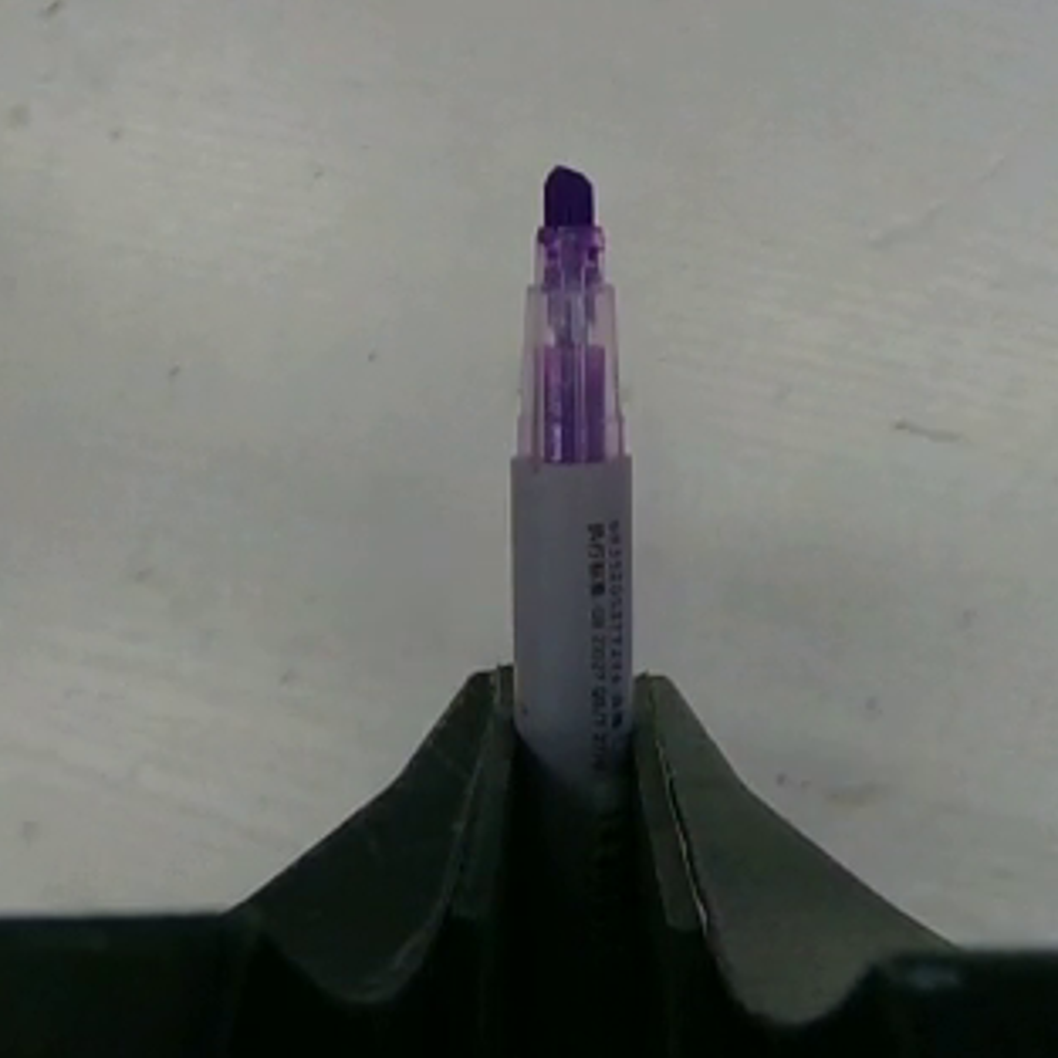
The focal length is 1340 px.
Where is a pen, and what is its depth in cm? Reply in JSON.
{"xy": [569, 461], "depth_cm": 11.7}
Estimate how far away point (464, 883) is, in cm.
8.7
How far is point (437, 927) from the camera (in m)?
0.078
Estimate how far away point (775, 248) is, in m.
0.209
